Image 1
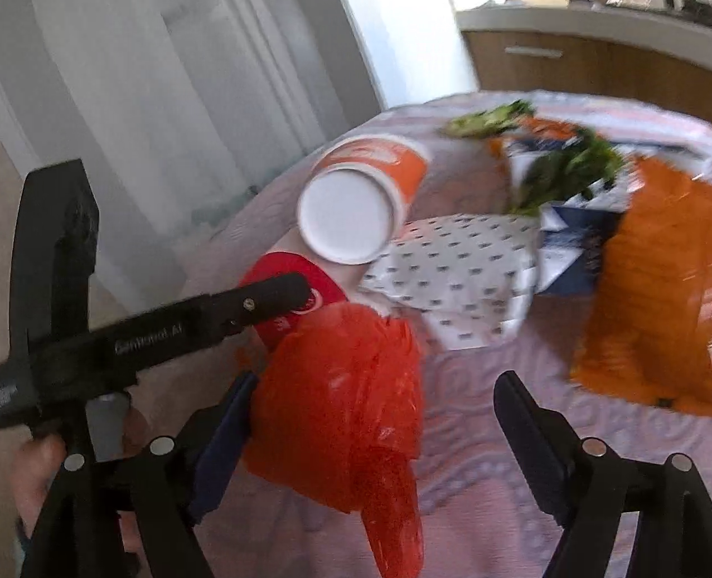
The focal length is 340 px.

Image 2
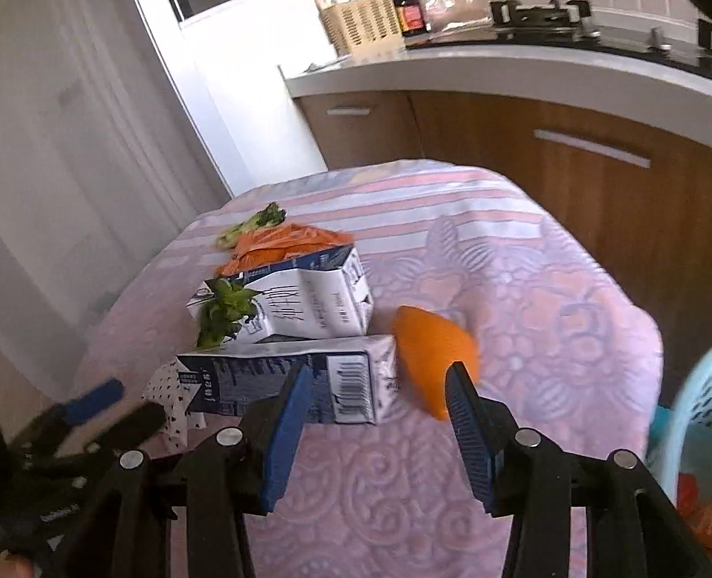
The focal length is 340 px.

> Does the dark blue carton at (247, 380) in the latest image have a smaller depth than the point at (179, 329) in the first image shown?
no
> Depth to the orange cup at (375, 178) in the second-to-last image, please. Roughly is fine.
about 0.16 metres
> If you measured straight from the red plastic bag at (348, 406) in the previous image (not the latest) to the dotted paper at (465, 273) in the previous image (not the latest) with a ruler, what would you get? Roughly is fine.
about 0.08 metres
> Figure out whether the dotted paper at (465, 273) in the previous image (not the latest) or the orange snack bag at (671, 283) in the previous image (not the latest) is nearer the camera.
the orange snack bag
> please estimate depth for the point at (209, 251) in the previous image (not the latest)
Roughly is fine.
about 0.32 metres
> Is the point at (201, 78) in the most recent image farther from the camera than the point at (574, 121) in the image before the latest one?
yes
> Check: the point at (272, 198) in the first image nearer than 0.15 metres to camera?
no
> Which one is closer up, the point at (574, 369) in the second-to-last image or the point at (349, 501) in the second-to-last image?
the point at (349, 501) in the second-to-last image
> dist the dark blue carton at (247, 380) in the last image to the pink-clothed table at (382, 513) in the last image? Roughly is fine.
about 0.10 metres
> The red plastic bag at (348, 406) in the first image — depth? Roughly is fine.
about 0.09 metres
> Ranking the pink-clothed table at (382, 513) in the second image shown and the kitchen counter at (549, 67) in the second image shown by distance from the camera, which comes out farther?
the kitchen counter
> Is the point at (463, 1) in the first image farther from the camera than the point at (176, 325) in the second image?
yes
